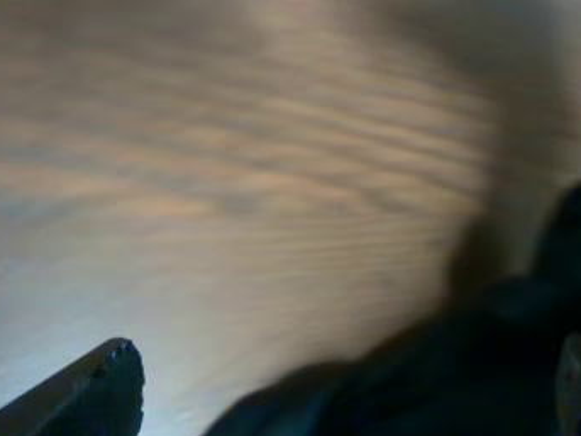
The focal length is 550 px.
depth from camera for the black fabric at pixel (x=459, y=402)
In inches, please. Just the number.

10.1

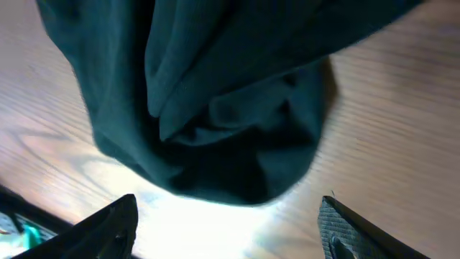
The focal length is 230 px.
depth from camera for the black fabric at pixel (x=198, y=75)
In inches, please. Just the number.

3.8

